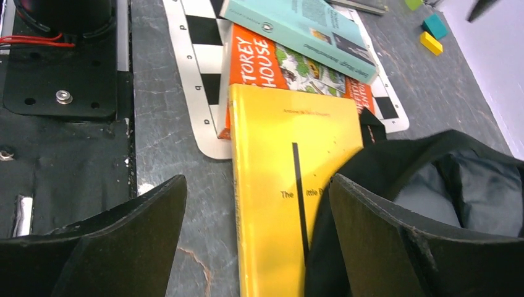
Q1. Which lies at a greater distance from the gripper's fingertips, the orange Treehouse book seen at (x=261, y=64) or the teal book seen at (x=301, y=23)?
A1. the teal book

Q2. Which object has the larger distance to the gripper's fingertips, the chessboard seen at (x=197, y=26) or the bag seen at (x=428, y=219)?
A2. the chessboard

